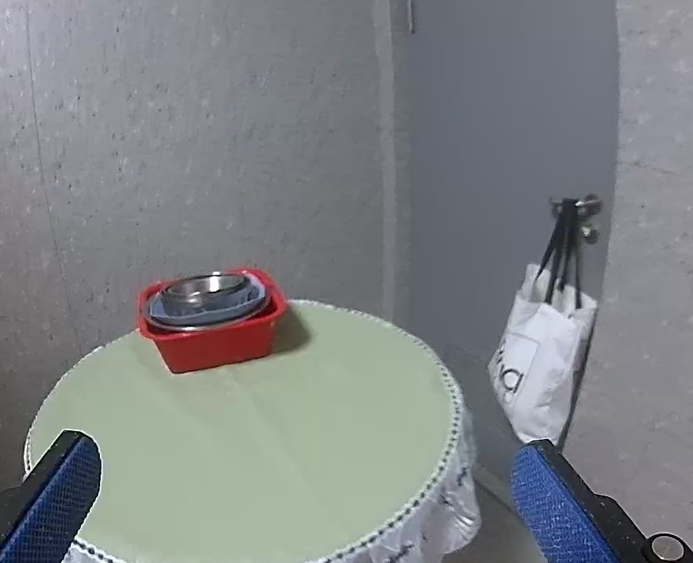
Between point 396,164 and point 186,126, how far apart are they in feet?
2.778

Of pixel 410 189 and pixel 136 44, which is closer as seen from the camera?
pixel 136 44

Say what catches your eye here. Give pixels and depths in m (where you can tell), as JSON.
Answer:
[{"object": "grey door", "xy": [501, 60], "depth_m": 1.416}, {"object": "red plastic basin", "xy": [220, 350], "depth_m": 0.760}, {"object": "white tote bag", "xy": [540, 364], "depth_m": 1.307}, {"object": "steel bowl", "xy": [200, 291]}, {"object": "round tabletop", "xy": [254, 443]}]

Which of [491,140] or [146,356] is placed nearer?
[146,356]

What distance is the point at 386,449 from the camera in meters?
0.620

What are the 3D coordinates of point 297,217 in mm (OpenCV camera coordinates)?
(-182, -237, 1831)

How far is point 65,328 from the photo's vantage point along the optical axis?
1.497 m

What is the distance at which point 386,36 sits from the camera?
1.761m

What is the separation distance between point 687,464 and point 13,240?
2.092 metres

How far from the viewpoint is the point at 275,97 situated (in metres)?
1.652

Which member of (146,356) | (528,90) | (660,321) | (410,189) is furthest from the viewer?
(410,189)

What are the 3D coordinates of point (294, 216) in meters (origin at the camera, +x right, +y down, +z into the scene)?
(-0.191, -0.243, 1.827)

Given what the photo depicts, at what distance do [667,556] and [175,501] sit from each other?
55.3 centimetres

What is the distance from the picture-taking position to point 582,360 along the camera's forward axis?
132.7cm

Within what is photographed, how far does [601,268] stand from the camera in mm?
1264

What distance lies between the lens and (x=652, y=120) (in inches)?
38.43

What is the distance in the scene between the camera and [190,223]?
1625 millimetres

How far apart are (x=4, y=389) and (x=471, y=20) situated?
2078mm
